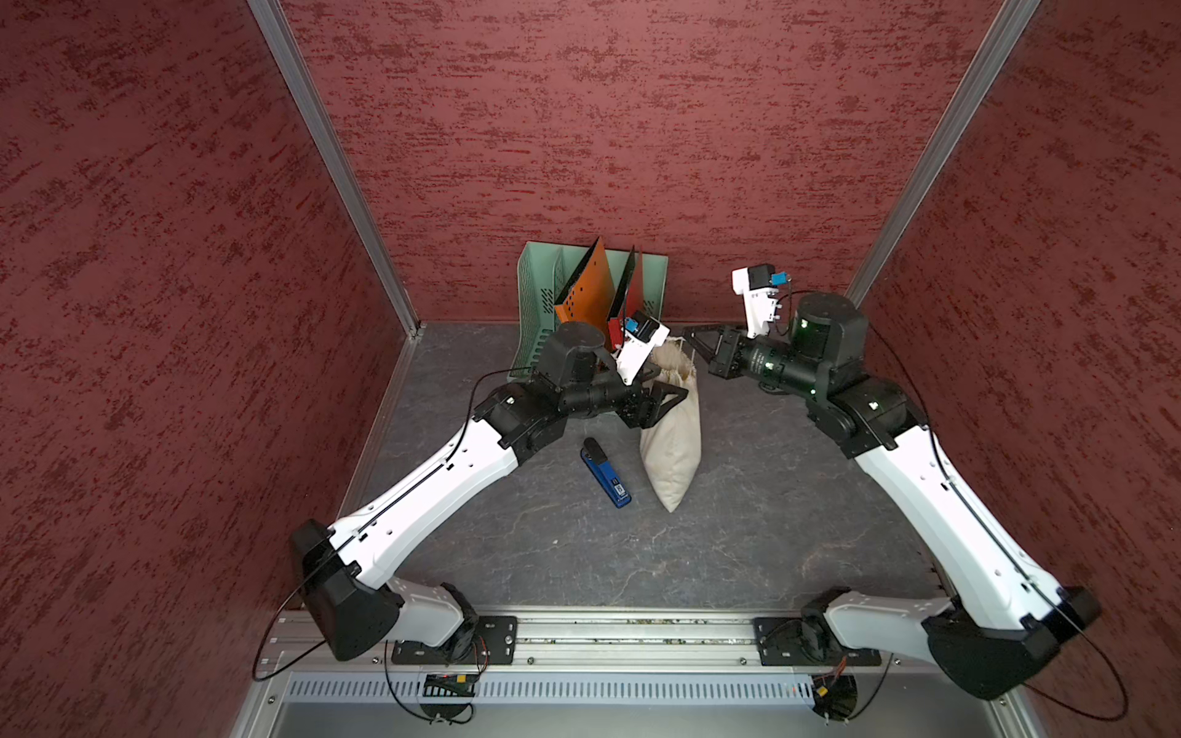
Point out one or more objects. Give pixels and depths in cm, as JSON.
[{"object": "beige cloth drawstring soil bag", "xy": [671, 444], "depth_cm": 80.6}, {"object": "orange perforated folder", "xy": [592, 293], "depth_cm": 95.6}, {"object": "green plastic file organizer", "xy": [544, 270], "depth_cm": 105.2}, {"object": "red perforated folder", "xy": [629, 301], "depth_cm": 83.7}, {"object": "blue black stapler", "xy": [603, 471], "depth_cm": 91.3}]
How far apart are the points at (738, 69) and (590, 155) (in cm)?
30.5
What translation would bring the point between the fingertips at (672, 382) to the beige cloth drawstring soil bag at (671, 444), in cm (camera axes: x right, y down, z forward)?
1.9, 11.7, 14.0
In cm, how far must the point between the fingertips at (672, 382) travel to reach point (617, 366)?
10.1
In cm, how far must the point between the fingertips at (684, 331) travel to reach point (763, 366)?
13.5
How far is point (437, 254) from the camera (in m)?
1.09
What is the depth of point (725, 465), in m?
0.97
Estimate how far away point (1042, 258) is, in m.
0.69
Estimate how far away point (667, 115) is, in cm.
84.0
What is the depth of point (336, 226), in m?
0.93
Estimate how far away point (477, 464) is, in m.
0.46
